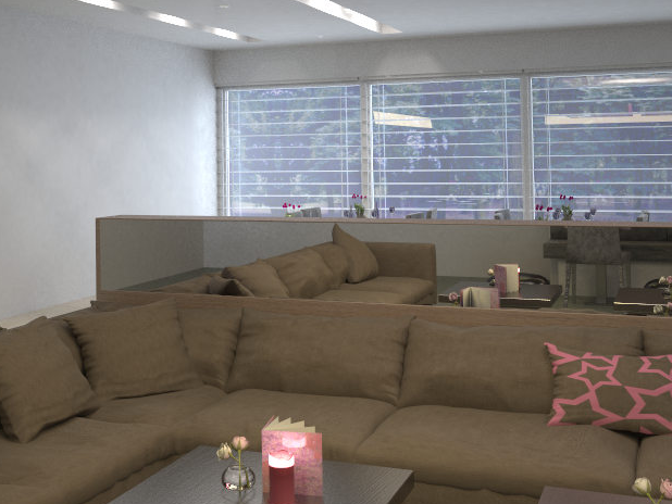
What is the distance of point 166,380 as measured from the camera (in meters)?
3.64

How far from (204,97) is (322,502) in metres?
8.81

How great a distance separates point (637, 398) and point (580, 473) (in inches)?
17.4

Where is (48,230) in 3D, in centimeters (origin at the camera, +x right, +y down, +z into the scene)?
(-246, -17, 814)

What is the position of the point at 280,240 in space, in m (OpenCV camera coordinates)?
(-0.23, -0.05, 4.00)

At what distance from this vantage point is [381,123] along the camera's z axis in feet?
34.9

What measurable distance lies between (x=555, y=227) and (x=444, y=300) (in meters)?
0.51

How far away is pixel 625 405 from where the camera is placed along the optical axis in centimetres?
319

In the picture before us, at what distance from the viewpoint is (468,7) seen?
8.04 m

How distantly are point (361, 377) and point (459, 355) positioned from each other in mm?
364

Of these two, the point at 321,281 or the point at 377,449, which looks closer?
the point at 377,449

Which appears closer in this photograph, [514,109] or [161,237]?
[161,237]

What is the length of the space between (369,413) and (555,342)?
0.67 metres

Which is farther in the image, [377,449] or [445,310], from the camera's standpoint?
[445,310]

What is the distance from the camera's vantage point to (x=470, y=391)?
3418mm

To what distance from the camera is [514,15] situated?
8648 mm

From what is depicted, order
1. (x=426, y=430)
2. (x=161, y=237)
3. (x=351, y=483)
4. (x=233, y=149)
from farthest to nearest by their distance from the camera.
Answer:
(x=233, y=149)
(x=161, y=237)
(x=426, y=430)
(x=351, y=483)

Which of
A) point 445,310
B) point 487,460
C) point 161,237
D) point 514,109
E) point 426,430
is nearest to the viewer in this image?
point 487,460

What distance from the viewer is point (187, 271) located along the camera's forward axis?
4.16 metres

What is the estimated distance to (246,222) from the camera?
404cm

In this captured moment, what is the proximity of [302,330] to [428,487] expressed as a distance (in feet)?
2.91

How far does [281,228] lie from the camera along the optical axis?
157 inches

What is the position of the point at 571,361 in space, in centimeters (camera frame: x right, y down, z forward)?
(77, 35, 329)
